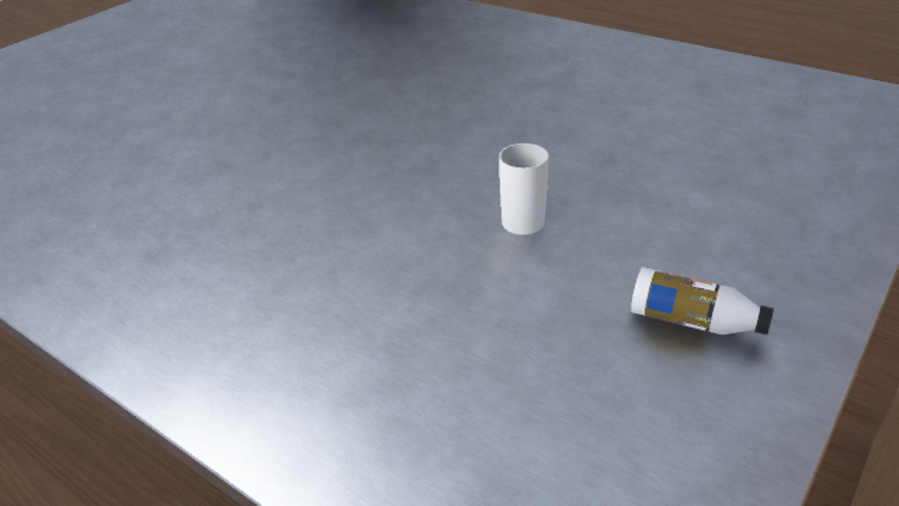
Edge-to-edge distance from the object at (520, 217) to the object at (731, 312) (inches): 6.6 inches
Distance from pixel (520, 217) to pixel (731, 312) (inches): 11.5 inches
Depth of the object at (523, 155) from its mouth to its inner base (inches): 3.9 inches
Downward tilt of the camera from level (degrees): 38 degrees
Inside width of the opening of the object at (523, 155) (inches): 2.3 inches
